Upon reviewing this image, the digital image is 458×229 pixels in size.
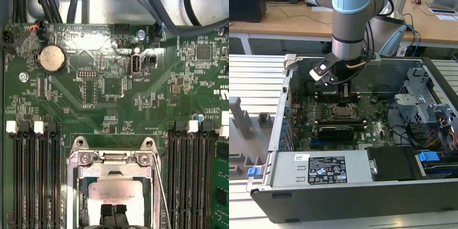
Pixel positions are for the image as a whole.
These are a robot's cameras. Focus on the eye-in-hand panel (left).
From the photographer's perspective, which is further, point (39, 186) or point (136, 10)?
point (136, 10)

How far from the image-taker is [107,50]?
18.8 cm

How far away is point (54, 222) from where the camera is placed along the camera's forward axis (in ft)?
0.585

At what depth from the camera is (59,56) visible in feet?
0.587

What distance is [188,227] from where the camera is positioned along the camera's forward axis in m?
0.185

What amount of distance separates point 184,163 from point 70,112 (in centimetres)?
10.1

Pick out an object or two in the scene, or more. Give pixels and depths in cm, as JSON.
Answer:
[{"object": "cpu cover", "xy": [111, 158], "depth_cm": 18.0}]

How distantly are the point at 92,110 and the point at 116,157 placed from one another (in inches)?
1.67

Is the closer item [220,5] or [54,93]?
[54,93]

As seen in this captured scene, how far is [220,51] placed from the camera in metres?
0.194

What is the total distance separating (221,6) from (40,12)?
0.521 ft

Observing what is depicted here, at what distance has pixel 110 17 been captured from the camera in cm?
20.3

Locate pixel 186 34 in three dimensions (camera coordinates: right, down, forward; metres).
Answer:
(0.055, -0.061, 0.182)

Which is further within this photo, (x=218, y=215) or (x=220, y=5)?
(x=220, y=5)

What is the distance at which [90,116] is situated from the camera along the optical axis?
0.607 feet

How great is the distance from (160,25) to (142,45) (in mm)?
25

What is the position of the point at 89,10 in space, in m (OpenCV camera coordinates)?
(-0.022, -0.091, 0.203)

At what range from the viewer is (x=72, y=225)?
0.178 metres
